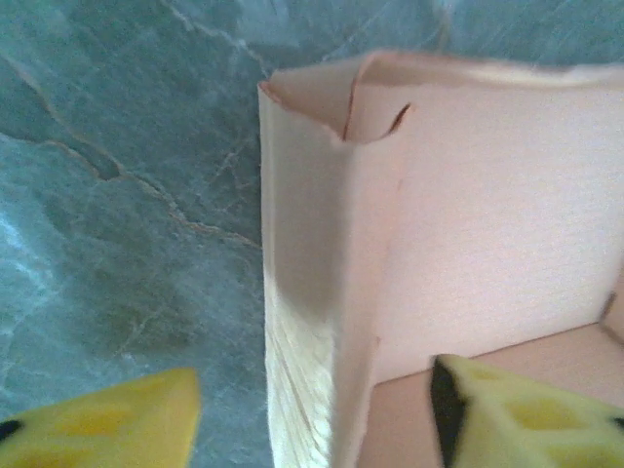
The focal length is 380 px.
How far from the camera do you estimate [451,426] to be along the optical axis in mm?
77

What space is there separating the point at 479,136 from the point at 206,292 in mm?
81

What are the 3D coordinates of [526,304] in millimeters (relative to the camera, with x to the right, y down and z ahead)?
(81, 26, 141)

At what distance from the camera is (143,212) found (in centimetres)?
8.3

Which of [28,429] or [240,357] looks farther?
[240,357]

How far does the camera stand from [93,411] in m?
0.069

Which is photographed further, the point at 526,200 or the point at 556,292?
the point at 556,292

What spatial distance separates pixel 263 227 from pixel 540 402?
0.066 meters

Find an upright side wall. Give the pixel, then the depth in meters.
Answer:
[302,292], 0.085 meters

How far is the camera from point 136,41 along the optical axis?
2.73 inches

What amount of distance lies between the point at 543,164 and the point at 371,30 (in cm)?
6.8

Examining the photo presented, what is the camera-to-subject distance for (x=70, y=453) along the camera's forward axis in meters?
0.058

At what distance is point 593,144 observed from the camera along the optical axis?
11.7cm

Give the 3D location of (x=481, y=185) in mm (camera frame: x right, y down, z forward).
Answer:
(49, -14, 108)

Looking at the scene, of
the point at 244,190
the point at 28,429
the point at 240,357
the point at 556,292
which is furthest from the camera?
the point at 556,292

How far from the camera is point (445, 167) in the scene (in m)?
0.100

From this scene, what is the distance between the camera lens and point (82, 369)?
9.5 centimetres

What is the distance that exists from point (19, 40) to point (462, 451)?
4.25 inches
